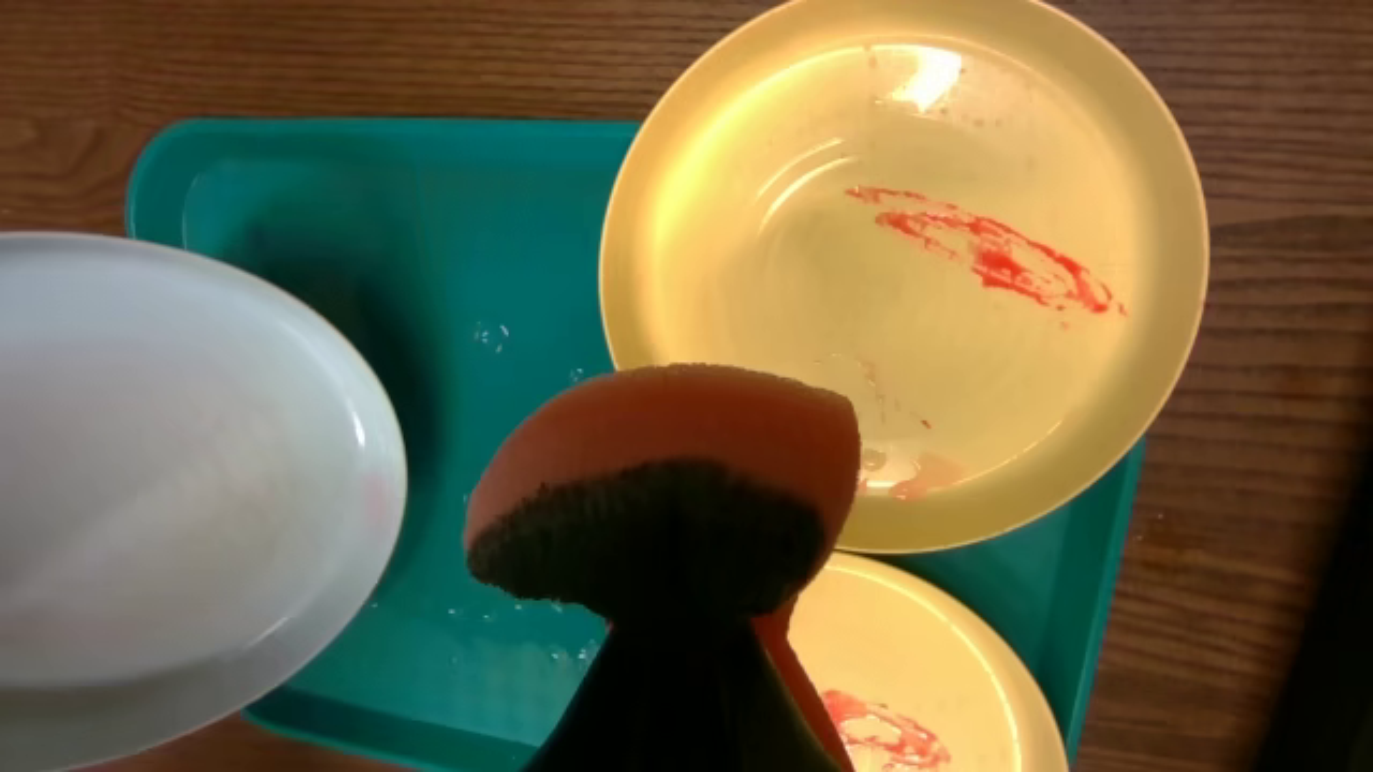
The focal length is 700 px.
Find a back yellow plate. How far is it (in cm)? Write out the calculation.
Location: (902, 256)
Edge pixels: (692, 65), (1143, 432)
Apparent size = √((1143 − 692)² + (432 − 65)²) = 581 px
Physical size ≈ 18.0 cm
Distance = focal length × physical size / apparent size = 700 × 18.0 / 581 = 21.7 cm
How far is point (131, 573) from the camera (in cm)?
24.7
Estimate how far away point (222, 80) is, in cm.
29.6
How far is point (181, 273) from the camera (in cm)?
21.7
